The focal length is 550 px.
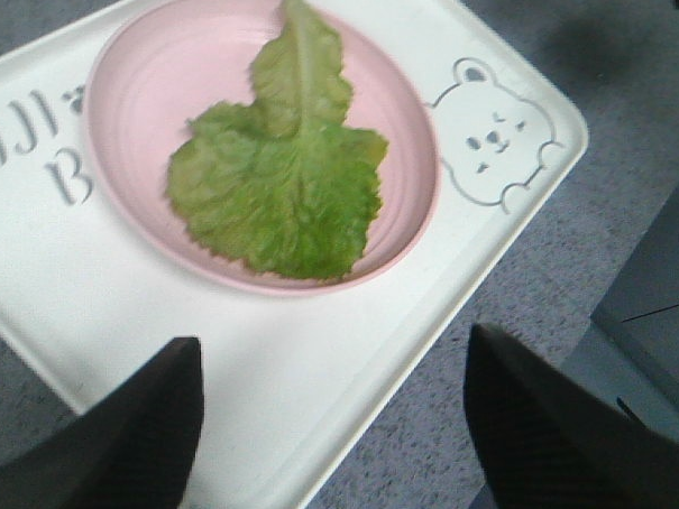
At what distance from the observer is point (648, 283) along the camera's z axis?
1.126 metres

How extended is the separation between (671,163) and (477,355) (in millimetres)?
417

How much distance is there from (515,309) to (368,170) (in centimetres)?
12.5

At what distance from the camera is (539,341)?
342 millimetres

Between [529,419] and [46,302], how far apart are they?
233mm

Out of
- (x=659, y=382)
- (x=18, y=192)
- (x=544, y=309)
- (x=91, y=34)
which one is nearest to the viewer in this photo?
(x=18, y=192)

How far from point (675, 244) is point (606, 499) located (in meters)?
1.109

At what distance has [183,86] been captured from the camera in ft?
1.030

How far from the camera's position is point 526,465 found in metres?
0.093

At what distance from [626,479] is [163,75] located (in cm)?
30.7

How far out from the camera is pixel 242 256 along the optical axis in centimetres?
27.5

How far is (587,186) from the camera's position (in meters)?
0.403

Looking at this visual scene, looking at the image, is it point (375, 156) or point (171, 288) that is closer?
point (171, 288)

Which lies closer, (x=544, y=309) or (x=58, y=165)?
(x=58, y=165)

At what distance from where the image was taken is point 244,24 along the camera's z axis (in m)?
0.336

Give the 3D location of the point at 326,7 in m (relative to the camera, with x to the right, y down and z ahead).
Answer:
(-0.010, -0.174, 0.382)

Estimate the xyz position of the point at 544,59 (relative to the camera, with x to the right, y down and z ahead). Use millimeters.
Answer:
(164, -156, 440)

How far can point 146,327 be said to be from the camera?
10.47 inches

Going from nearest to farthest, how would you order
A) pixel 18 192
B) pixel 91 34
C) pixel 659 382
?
pixel 18 192
pixel 91 34
pixel 659 382

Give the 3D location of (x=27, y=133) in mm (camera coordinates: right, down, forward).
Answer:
(-160, -62, 280)

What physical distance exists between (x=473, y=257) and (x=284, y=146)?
13.6 centimetres

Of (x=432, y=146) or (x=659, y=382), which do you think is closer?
(x=432, y=146)

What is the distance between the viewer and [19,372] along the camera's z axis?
24.4 cm
